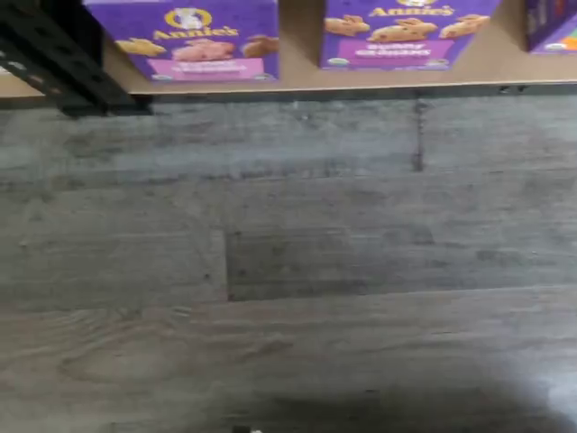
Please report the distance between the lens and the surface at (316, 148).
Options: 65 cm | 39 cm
65 cm
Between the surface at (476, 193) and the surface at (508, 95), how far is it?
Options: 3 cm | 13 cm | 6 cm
13 cm
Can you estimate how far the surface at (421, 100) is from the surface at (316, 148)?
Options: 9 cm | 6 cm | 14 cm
14 cm
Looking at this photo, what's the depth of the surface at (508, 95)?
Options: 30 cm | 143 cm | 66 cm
66 cm
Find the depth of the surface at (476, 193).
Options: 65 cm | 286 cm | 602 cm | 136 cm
65 cm
